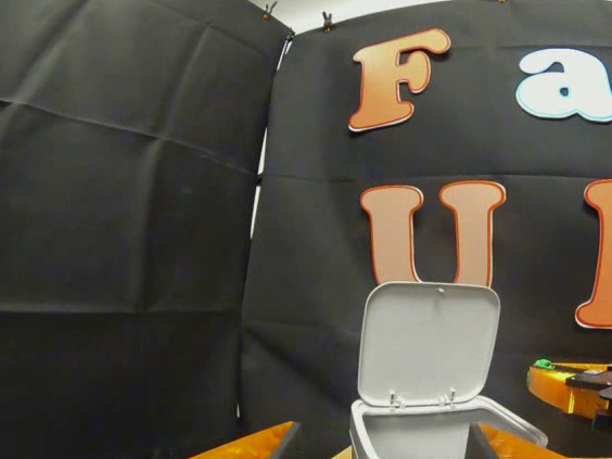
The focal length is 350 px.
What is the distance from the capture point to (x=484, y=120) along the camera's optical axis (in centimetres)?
74.5

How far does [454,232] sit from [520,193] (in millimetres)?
188

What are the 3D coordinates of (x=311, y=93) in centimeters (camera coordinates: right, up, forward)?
(0.0, 51.5, 108.7)

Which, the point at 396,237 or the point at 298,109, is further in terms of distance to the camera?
the point at 298,109

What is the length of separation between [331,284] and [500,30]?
3.242ft

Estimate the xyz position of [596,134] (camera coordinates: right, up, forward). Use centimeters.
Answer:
(63.6, 27.6, 55.8)

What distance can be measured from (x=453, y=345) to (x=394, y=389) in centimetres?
12.6

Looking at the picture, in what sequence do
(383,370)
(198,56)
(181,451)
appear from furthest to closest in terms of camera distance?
(198,56), (181,451), (383,370)

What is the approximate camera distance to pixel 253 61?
1.05 metres

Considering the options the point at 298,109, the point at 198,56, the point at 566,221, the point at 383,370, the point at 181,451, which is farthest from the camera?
the point at 298,109

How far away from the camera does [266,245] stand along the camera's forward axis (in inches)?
39.62

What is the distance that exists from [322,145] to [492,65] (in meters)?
0.57

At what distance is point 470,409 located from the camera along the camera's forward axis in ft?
1.53

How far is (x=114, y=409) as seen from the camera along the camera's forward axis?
601 mm

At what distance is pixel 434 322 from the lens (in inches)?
19.36

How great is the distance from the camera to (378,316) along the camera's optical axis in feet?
1.60

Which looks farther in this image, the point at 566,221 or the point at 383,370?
the point at 566,221

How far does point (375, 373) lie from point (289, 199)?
0.65 meters

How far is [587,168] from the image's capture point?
565mm

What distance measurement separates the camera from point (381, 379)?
1.600 feet

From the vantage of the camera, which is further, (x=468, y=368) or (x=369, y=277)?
(x=369, y=277)

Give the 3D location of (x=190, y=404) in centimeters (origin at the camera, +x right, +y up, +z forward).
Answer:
(-33.3, -50.3, 77.8)

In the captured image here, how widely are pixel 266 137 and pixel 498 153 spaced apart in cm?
71.5
